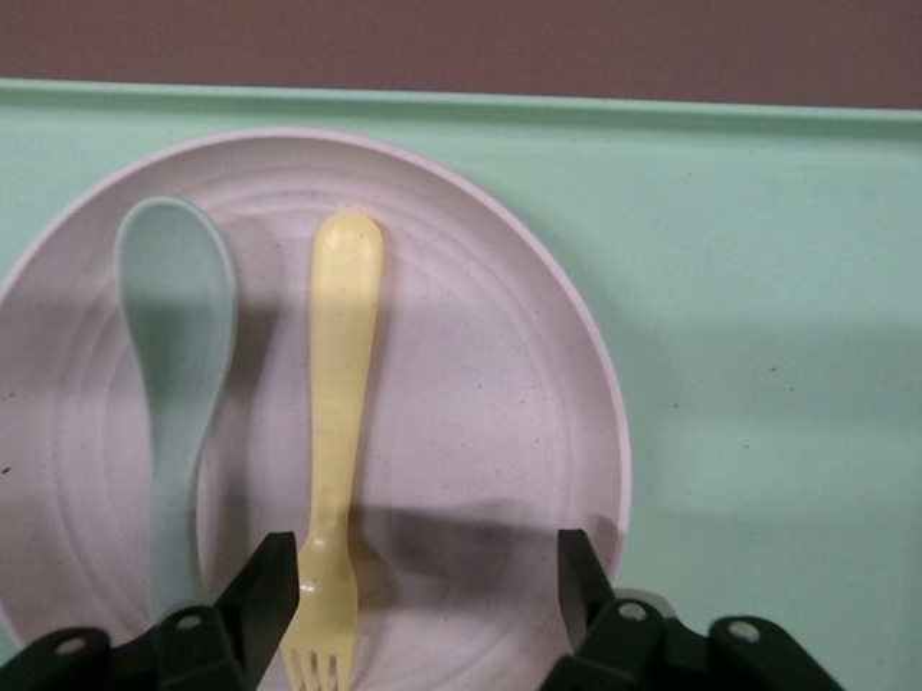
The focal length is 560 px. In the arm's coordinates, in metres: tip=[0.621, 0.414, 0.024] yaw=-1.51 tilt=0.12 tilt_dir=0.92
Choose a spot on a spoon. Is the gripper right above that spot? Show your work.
Spoon: at (176, 333)
Going straight down, the gripper lands at: (435, 529)
Gap right in the image: about -0.074 m
Gap up in the image: about 0.065 m
Image right, in the arm's axes = (cos(yaw), sin(yaw)) = (cos(-1.51), sin(-1.51)) = (0.061, -0.998)
Image up, in the arm's axes = (-sin(yaw), cos(yaw)) = (0.998, 0.061)
Move = gap right * image right + gap up * image up = -0.074 * (0.061, -0.998) + 0.065 * (0.998, 0.061) = (0.060, 0.078) m
Target = tip + move = (0.621, 0.414) + (0.060, 0.078) = (0.681, 0.492) m
Distance to move = sqrt(0.060^2 + 0.078^2) = 0.098 m
Lined up (within 0.02 m)? 0.098 >= 0.02, so no
